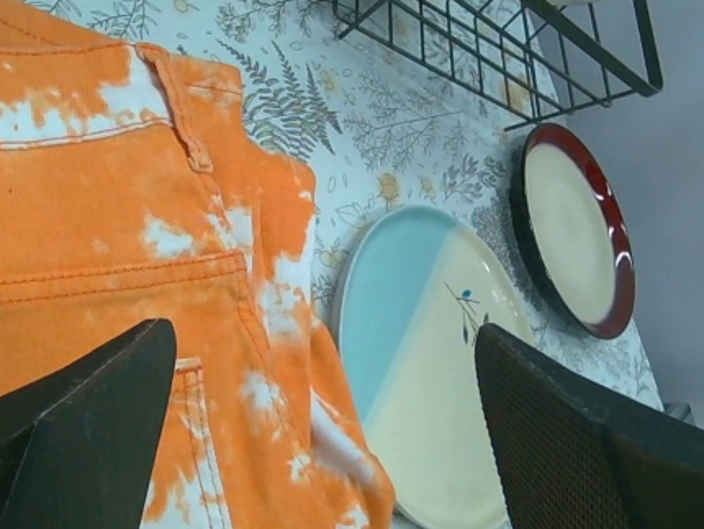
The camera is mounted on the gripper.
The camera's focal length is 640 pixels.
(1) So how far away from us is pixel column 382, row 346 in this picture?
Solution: 14.9 inches or so.
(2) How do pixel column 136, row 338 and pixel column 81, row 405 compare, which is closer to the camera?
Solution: That's pixel column 81, row 405.
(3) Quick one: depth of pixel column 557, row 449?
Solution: It's roughly 3.8 inches from the lens.
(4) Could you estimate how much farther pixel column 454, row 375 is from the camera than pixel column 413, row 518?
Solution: About 2.5 inches further away.
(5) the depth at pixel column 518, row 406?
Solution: Approximately 4.5 inches.
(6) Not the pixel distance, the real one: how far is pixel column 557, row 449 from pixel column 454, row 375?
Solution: That's roughly 12.9 inches.
